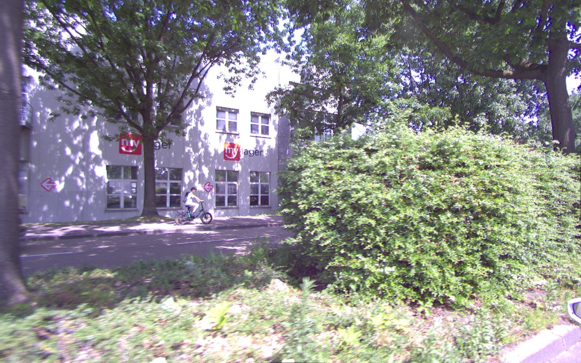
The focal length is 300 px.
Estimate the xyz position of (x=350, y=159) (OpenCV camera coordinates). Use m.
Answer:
(0.73, -0.29, 3.79)

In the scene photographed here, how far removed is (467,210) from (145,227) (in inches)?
457

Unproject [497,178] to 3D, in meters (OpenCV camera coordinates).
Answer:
(2.45, -0.06, 3.57)

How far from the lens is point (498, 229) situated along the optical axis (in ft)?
11.3

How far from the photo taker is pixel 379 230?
333 centimetres

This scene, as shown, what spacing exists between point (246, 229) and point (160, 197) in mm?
13037

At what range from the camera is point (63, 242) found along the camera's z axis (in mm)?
8856

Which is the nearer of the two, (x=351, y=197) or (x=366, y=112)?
(x=351, y=197)

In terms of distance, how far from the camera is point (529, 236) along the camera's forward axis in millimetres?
3850

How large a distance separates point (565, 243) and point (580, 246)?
31 centimetres

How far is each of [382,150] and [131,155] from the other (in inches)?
841

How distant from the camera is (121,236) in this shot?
1023 cm

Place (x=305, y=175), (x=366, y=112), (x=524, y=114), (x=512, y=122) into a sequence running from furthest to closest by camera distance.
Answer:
1. (x=524, y=114)
2. (x=512, y=122)
3. (x=366, y=112)
4. (x=305, y=175)

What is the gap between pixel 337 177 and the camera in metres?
3.67

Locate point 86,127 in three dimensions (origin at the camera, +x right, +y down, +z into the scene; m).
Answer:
(-13.69, -3.59, 19.72)

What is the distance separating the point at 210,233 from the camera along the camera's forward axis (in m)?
10.6

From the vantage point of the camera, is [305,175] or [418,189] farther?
[305,175]

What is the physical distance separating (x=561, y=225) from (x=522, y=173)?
200cm

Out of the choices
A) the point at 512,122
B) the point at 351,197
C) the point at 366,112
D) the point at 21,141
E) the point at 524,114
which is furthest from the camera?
the point at 524,114

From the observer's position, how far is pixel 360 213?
3433 mm

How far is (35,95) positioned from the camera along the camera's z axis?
18427 mm

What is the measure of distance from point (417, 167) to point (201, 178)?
21536 millimetres

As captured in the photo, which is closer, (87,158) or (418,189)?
(418,189)
